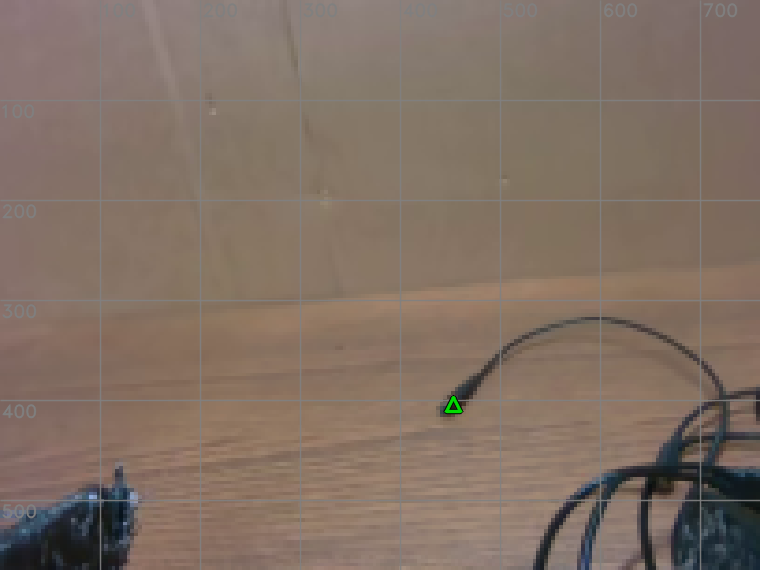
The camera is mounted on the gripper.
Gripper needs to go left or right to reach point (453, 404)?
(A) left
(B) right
B
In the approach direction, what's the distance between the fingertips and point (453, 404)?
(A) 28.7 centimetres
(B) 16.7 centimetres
A
